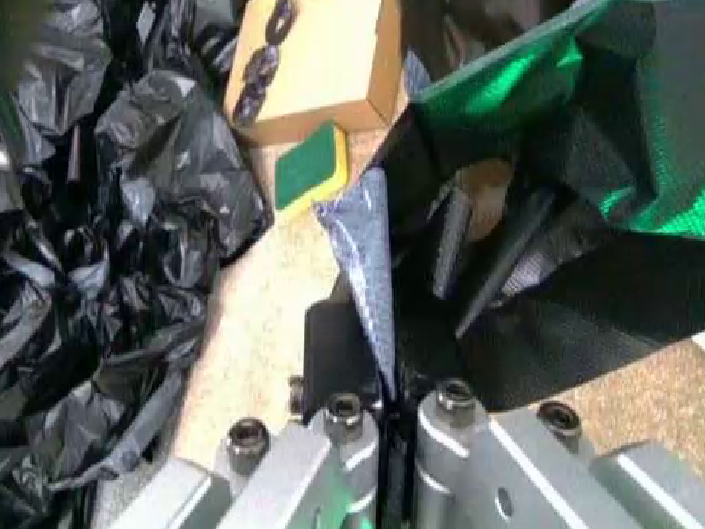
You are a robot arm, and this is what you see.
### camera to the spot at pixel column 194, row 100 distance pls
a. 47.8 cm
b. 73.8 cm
b

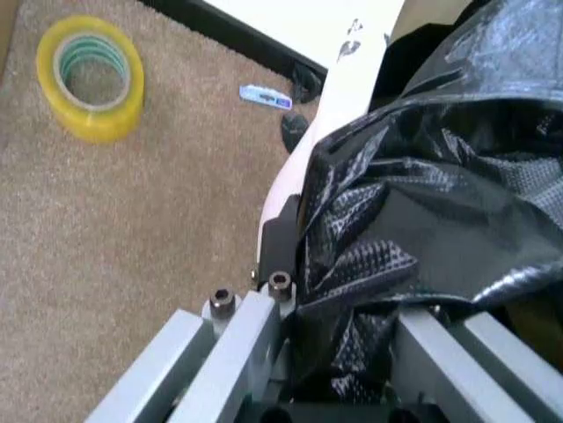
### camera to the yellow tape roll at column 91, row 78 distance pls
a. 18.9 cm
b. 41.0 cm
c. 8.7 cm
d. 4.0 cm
b

